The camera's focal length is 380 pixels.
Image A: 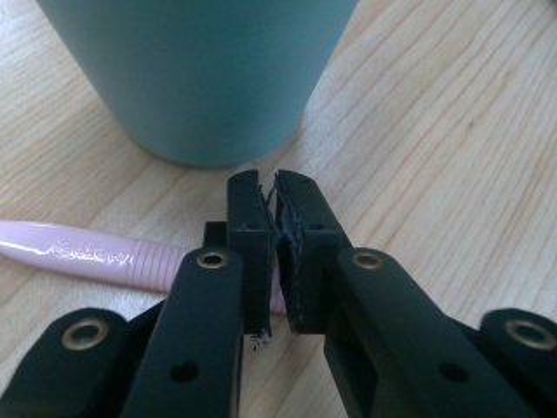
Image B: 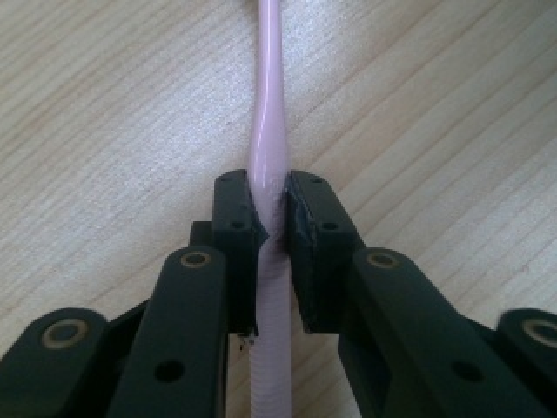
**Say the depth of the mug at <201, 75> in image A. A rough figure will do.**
0.08 m

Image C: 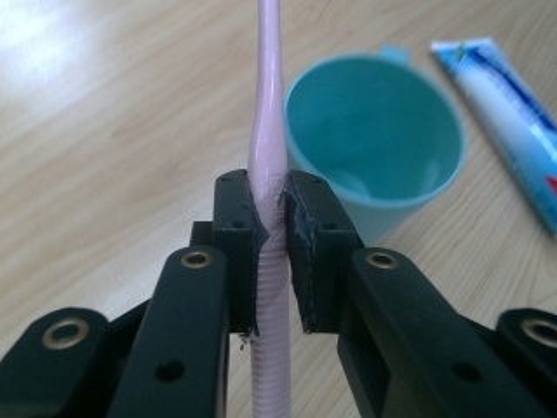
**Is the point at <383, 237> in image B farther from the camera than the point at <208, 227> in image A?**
yes

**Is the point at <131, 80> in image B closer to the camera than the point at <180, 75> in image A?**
no

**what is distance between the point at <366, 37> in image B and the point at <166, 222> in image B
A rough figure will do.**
0.08 m

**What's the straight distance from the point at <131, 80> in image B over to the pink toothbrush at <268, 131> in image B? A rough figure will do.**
0.04 m

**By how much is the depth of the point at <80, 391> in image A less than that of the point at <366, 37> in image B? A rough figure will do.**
0.07 m

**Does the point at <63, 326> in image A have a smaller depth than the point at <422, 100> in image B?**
yes

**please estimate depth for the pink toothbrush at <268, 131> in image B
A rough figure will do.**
0.10 m

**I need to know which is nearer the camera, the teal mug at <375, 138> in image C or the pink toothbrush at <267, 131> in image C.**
the pink toothbrush

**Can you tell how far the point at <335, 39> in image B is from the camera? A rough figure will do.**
0.11 m

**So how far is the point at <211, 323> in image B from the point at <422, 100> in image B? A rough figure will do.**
0.09 m

